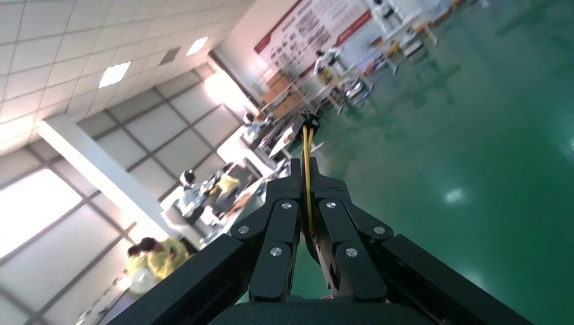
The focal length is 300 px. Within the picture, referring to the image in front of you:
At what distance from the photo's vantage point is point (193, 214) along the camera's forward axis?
412.6 cm

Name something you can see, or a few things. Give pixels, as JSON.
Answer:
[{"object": "green floor", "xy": [474, 135]}]

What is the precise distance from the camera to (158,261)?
394.1 cm

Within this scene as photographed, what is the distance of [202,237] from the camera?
411.1cm

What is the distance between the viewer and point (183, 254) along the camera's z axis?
407.9 cm

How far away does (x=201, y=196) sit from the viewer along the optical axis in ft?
13.156
